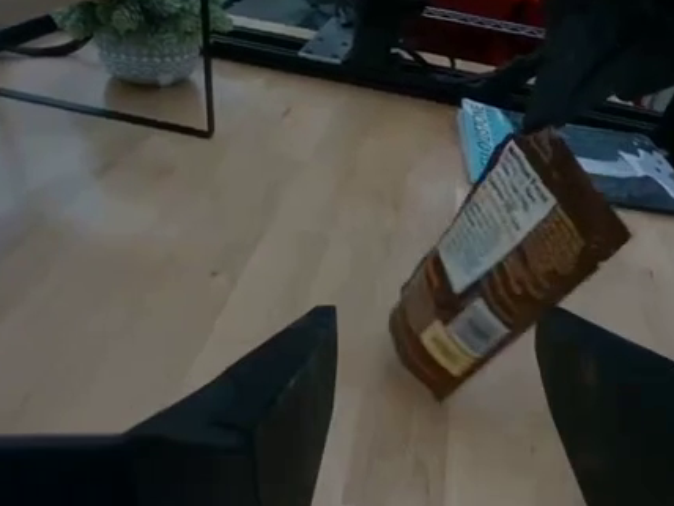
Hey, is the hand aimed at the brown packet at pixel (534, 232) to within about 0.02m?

No.

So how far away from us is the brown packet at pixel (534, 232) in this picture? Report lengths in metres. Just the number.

0.199

